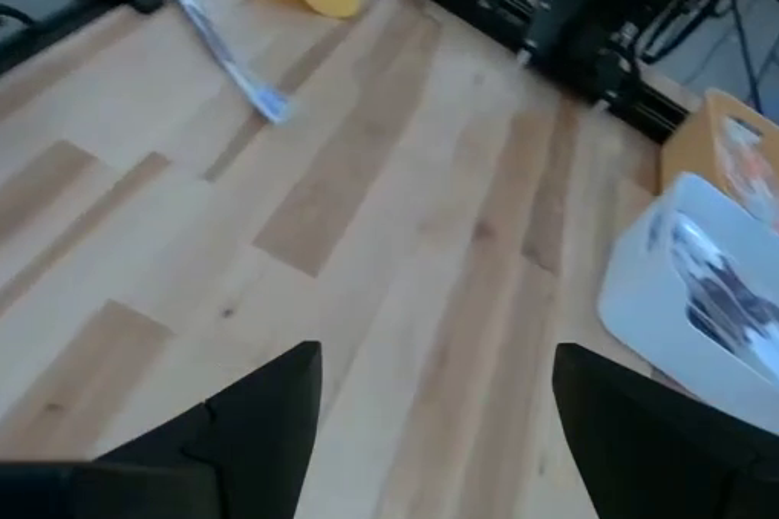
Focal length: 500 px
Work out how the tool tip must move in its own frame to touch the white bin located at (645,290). right 173 millimeters; down 78 millimeters; forward 238 millimeters
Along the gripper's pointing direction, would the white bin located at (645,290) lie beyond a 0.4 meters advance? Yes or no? no
